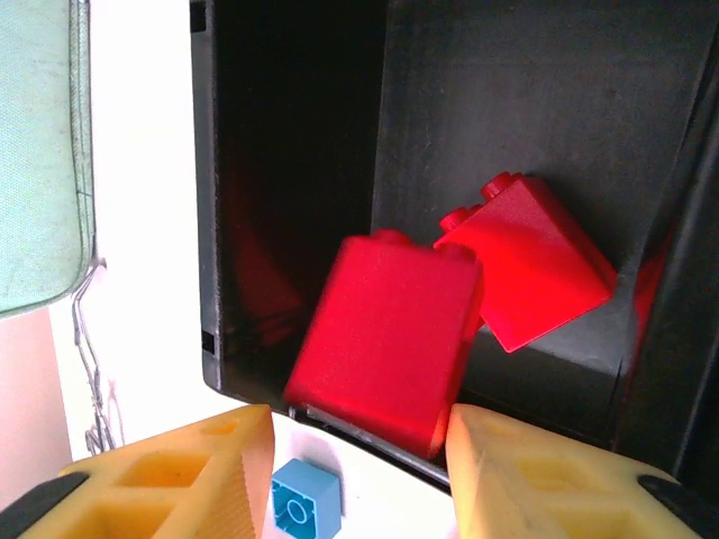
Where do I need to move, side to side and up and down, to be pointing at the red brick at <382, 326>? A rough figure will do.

right by 0.00 meters, up by 0.02 meters

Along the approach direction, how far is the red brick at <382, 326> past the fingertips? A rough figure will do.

0.01 meters

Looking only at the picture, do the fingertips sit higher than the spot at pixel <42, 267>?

no

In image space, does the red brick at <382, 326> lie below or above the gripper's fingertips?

above

